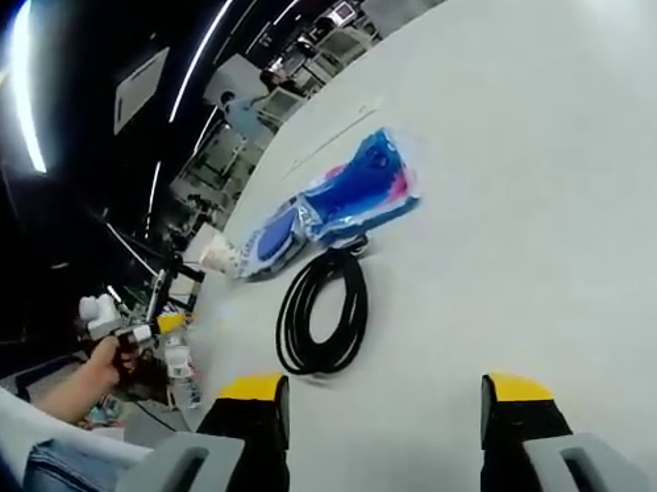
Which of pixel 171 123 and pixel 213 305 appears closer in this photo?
pixel 213 305

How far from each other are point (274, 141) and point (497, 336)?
1.163 m

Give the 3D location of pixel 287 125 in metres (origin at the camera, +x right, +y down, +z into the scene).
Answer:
(-0.186, -0.500, 1.082)

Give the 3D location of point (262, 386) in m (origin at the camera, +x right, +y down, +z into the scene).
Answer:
(-0.027, 0.052, 0.093)

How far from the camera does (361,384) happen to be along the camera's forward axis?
0.169m

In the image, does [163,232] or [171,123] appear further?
[163,232]

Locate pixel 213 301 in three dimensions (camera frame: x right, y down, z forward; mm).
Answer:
(-281, 130, 624)

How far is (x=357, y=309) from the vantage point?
0.637 feet

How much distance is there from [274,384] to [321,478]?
0.130 meters

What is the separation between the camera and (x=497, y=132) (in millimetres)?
176

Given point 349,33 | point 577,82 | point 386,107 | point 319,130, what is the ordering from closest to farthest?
1. point 577,82
2. point 386,107
3. point 319,130
4. point 349,33

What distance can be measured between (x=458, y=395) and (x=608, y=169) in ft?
0.508

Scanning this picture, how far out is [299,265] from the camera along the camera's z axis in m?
0.325

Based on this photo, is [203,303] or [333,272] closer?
[333,272]

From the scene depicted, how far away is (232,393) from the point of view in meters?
0.087

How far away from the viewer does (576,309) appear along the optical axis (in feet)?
0.281

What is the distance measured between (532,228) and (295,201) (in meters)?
0.344

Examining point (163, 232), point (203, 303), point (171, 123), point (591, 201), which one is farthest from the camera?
point (163, 232)

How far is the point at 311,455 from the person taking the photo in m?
0.170

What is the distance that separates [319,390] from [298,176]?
1.331 ft

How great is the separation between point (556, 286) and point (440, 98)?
256 millimetres

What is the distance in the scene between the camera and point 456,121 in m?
0.224

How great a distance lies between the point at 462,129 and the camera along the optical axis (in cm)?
21.0
